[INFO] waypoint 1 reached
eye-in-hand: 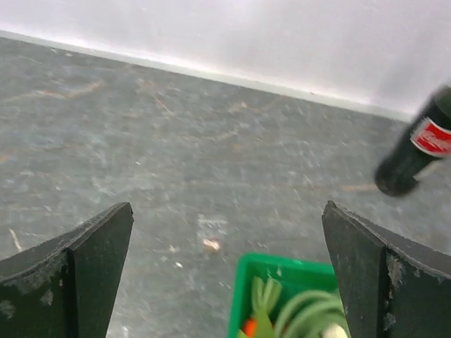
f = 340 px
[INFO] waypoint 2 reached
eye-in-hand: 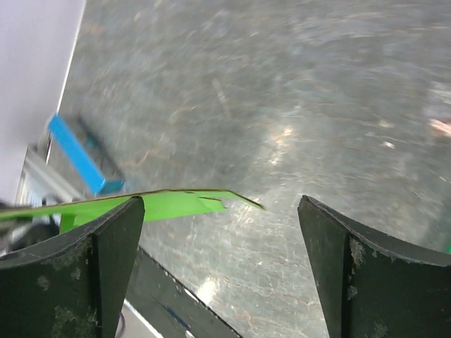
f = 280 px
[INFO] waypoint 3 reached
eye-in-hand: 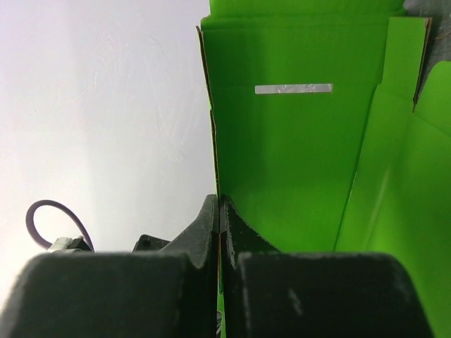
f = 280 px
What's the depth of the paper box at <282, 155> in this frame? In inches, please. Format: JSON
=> {"estimate_in": 6.2}
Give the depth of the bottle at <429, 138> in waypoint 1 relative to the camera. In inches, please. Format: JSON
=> {"estimate_in": 16.0}
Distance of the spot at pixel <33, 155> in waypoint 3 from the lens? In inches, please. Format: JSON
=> {"estimate_in": 27.9}
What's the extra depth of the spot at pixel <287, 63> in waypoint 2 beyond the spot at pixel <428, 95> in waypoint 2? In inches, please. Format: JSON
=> {"estimate_in": 2.7}
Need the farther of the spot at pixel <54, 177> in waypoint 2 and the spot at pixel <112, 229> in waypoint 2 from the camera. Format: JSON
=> {"estimate": "spot at pixel <54, 177> in waypoint 2"}
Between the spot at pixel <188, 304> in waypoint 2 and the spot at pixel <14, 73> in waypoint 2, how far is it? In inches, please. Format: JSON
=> {"estimate_in": 22.9}
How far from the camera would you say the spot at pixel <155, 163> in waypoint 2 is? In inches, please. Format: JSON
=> {"estimate_in": 19.2}
